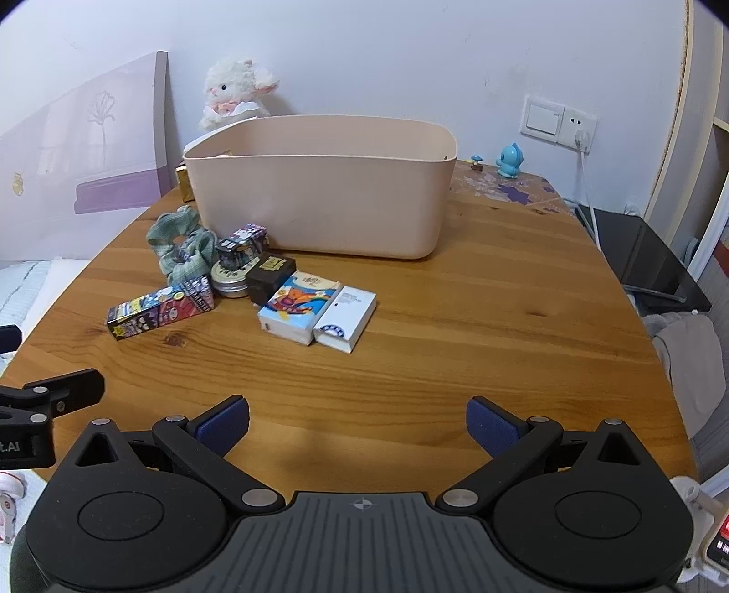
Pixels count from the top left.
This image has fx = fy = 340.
False or true: the dark box located at <272, 270> is not smaller than the beige plastic basket located at <332, 184> in real life? Format: JSON Answer: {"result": "false"}
Is the statement that the beige plastic basket located at <332, 184> outsizes the dark box located at <272, 270> in real life untrue? Format: JSON Answer: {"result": "no"}
